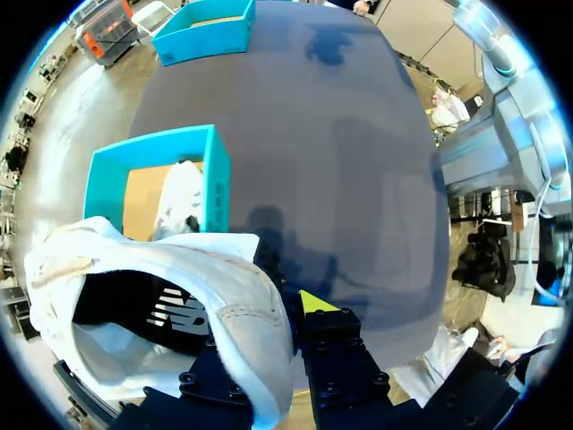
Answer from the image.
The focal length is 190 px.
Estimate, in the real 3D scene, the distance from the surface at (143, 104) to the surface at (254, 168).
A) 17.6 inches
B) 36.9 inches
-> A
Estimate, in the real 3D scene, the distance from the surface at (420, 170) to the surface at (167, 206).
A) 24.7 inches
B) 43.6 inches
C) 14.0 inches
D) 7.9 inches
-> A
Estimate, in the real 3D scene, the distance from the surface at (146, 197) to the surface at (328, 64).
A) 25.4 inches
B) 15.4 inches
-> A
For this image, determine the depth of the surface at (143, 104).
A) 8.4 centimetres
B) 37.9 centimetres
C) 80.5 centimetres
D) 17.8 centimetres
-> B
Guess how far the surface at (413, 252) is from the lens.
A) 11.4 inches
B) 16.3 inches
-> B
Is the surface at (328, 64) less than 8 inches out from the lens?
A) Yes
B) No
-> B
